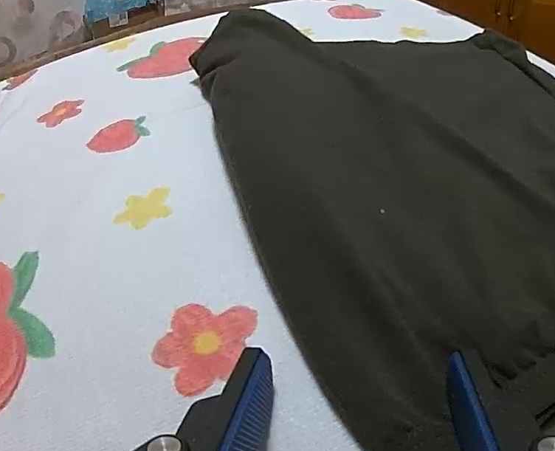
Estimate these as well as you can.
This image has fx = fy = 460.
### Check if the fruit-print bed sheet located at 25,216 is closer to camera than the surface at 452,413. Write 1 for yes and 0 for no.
0

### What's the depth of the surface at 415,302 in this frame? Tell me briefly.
I'd say 13.3 centimetres.

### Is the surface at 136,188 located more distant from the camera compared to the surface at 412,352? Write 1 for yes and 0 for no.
1

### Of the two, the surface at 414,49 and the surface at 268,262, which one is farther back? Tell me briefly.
The surface at 414,49 is further.

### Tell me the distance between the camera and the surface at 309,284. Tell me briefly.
The surface at 309,284 sits about 14.5 centimetres away.

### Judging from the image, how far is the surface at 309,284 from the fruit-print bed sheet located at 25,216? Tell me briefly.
14.8 centimetres

